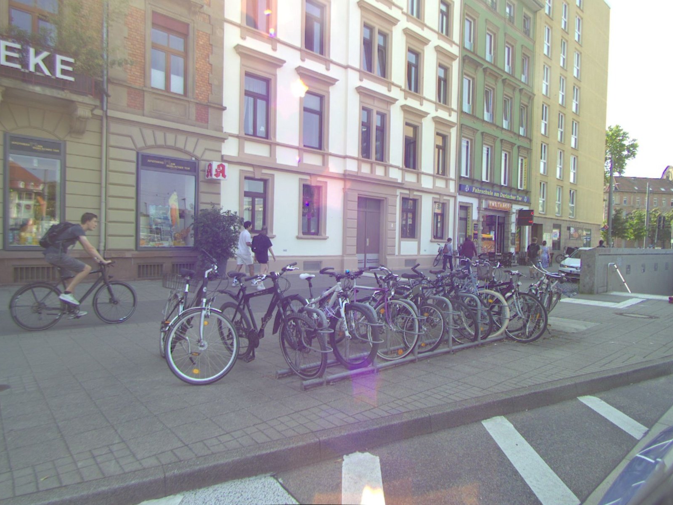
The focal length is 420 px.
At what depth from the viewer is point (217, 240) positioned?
42.1 feet

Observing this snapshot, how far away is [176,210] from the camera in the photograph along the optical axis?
15.4 metres

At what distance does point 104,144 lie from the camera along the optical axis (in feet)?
36.1

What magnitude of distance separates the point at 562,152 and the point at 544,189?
15.4 ft

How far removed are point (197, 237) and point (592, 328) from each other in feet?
32.3

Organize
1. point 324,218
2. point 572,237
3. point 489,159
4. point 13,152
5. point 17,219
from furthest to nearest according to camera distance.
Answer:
point 572,237, point 489,159, point 324,218, point 17,219, point 13,152

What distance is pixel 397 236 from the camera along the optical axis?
65.0 feet

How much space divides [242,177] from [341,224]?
4.89 m

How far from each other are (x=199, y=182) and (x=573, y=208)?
31247mm

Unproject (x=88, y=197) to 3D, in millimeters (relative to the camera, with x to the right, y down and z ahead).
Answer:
(-6665, -1414, 10831)

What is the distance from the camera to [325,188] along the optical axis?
16.6 m

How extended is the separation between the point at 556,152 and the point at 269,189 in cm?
2551

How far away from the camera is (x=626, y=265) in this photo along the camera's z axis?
14.4 m

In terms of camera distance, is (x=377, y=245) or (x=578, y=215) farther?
(x=578, y=215)

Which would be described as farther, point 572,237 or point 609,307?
point 572,237

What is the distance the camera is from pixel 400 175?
19770 mm

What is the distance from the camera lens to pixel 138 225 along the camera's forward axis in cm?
1240

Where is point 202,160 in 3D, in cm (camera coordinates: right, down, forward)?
(-423, -280, 1289)

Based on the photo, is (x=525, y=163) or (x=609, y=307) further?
(x=525, y=163)

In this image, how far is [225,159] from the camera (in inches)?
534

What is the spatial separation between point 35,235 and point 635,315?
1090cm

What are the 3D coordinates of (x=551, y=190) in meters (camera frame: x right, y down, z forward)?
(15.50, -4.32, 31.11)

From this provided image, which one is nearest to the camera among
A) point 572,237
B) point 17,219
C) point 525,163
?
point 17,219
